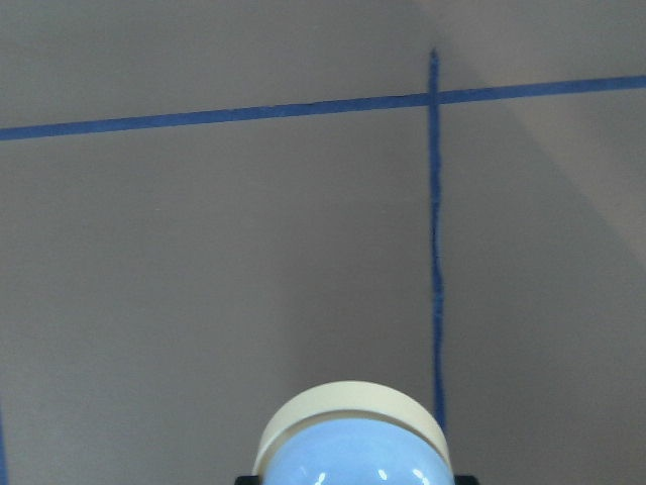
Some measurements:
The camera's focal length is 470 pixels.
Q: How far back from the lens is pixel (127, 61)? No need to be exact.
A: The distance from the camera to pixel (127, 61) is 39 centimeters.
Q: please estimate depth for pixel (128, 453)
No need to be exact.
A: The camera depth at pixel (128, 453) is 43 centimeters.
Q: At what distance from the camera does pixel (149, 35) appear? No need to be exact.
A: The distance between the lens and pixel (149, 35) is 39 centimeters.
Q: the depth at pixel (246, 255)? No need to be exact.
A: Along the camera's viewing axis, pixel (246, 255) is 40 centimeters out.
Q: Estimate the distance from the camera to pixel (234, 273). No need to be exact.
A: As far as I can tell, pixel (234, 273) is 40 centimeters from the camera.
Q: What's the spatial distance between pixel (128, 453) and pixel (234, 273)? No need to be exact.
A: Pixel (128, 453) and pixel (234, 273) sit about 20 centimeters from each other.
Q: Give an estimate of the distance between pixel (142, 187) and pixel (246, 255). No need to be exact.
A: The straight-line distance between pixel (142, 187) and pixel (246, 255) is 11 centimeters.
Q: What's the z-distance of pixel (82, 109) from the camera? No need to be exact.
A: Pixel (82, 109) appears at a camera distance of 40 centimeters.
